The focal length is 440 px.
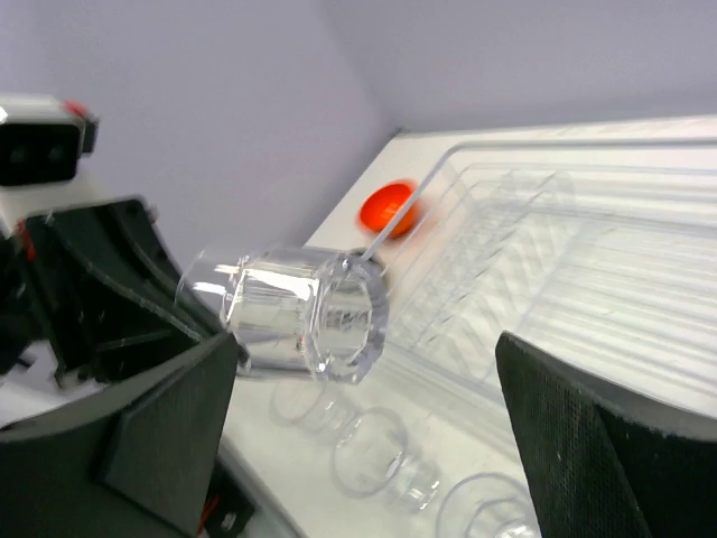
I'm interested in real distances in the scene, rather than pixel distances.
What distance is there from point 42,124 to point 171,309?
11.0cm

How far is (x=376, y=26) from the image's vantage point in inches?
32.66

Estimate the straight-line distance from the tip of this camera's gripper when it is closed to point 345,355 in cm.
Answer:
6.3

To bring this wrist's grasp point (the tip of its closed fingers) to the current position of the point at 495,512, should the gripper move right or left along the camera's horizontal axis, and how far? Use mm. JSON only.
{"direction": "right", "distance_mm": 120}

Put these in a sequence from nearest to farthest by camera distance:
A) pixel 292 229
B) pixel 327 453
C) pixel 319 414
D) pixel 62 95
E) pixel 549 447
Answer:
1. pixel 549 447
2. pixel 327 453
3. pixel 319 414
4. pixel 62 95
5. pixel 292 229

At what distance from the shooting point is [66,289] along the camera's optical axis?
0.725 ft

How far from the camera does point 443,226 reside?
70.8cm

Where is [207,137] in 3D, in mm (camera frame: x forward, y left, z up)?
(803, 292, 254)

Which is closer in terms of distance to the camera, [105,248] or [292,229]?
[105,248]

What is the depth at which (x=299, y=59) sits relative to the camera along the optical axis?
0.885 meters

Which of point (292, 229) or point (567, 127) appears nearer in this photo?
point (567, 127)

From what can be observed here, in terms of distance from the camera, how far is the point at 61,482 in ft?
0.209

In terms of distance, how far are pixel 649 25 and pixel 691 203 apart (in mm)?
244

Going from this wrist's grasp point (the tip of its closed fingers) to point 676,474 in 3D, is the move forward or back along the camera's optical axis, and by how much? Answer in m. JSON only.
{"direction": "back", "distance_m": 0.087}

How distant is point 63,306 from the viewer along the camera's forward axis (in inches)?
8.70

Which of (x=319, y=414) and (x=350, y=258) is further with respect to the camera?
(x=319, y=414)

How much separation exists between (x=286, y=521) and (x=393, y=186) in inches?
21.04

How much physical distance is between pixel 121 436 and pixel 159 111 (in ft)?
2.615

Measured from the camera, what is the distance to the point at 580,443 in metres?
0.091

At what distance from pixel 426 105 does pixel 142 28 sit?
53.6 centimetres

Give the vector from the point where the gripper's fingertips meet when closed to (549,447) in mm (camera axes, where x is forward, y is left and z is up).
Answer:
(-43, -46, -24)

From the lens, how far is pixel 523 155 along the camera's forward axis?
71.0 cm

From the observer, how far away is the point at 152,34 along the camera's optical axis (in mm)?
715

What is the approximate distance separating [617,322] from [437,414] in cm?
21.5

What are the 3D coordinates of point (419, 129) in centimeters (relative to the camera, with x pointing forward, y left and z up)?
(100.1, -11.8, 33.3)

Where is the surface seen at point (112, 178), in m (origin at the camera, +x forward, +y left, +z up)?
(0.720, 0.420, 0.160)

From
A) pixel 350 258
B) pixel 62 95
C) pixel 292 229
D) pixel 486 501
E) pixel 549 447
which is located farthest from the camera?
pixel 292 229
